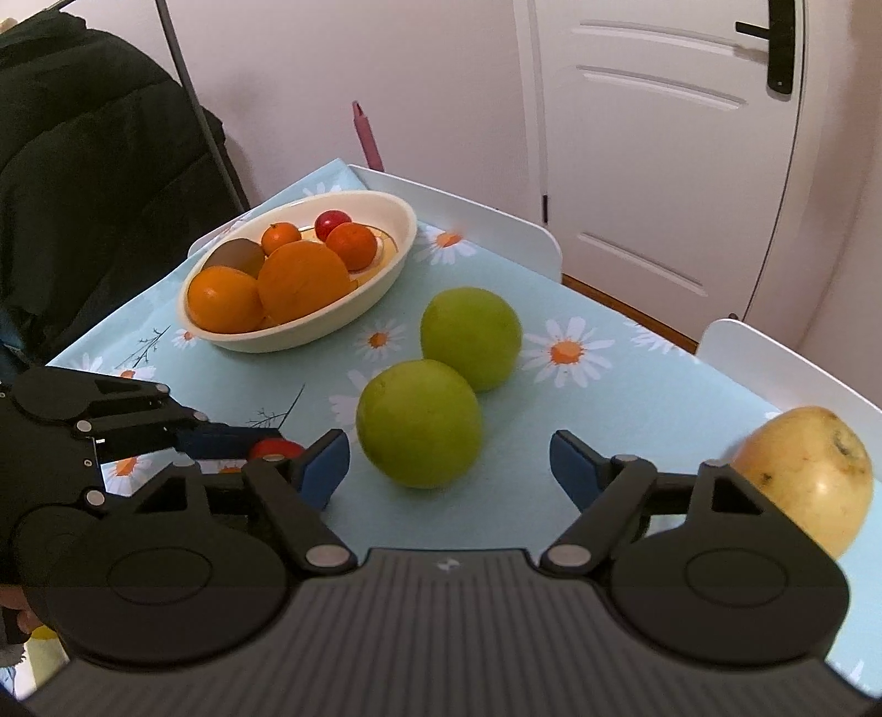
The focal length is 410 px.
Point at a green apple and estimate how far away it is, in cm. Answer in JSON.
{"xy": [418, 417], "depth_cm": 15.7}
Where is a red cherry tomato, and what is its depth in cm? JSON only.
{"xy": [329, 220], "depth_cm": 33.2}
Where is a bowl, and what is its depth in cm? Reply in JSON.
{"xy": [387, 215], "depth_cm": 33.7}
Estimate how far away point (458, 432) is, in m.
0.159
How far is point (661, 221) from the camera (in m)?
1.041
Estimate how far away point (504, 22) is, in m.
0.936
